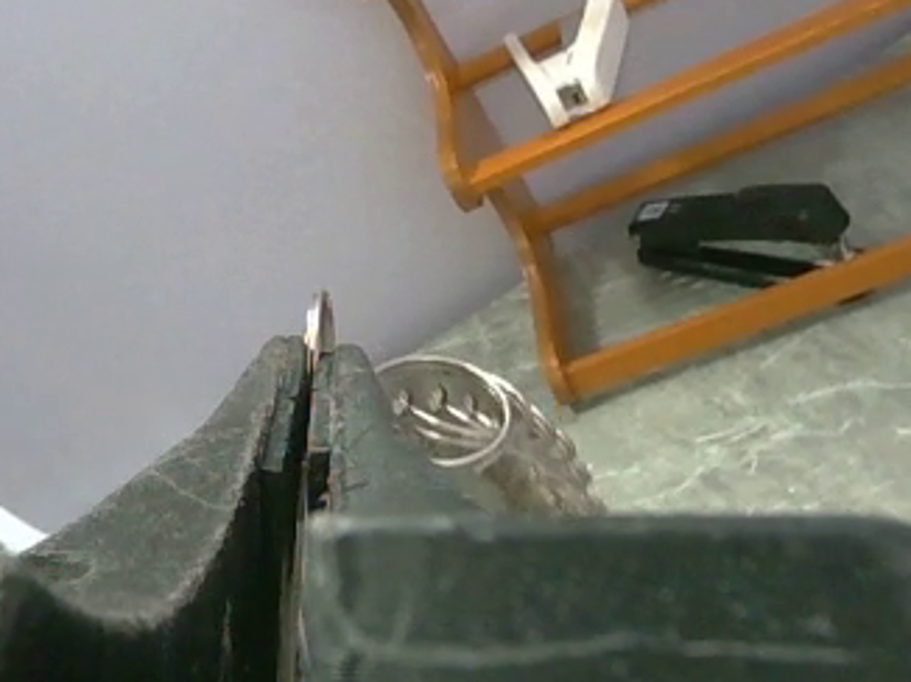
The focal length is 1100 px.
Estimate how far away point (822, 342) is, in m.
0.625
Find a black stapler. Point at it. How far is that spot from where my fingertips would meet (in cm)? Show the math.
Where the fingertips would meet: pixel (336, 354), depth ~ 14.9 cm
Black stapler: pixel (683, 230), depth ~ 69.3 cm
Ahead = object depth - fingertip depth = 69.3 - 14.9 = 54.4 cm
Right of the fingertips ~ 20.7 cm
Down from the fingertips ~ -1.6 cm
Total distance = sqrt(ahead**2 + right**2 + down**2) = sqrt(54.4**2 + 20.7**2 + (-1.6)**2) = 58.2 cm
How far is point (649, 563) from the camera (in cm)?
3.3
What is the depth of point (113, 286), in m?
0.782
